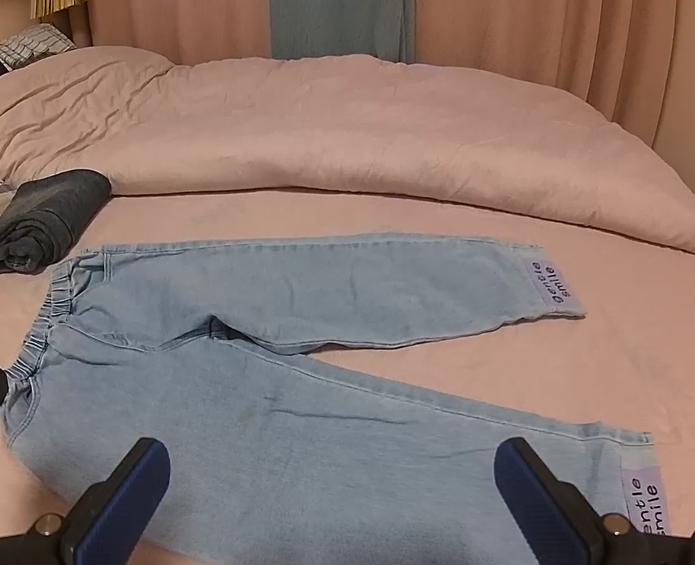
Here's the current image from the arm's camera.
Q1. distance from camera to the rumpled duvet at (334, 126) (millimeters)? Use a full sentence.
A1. The camera sees the rumpled duvet at (334, 126) at a depth of 611 mm.

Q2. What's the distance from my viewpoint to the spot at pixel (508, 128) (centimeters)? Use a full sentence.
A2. From the lens, the spot at pixel (508, 128) is about 65.5 cm away.

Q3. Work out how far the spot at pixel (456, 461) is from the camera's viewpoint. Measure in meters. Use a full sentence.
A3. The distance between the lens and the spot at pixel (456, 461) is 0.279 m.

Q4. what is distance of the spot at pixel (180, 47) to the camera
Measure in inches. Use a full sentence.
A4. From the lens, the spot at pixel (180, 47) is about 46.5 in away.

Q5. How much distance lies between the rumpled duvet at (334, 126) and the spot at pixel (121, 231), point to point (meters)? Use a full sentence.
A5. Measured in 3D, the distance from the rumpled duvet at (334, 126) to the spot at pixel (121, 231) is 0.382 m.

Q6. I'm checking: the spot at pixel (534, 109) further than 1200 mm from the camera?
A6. no

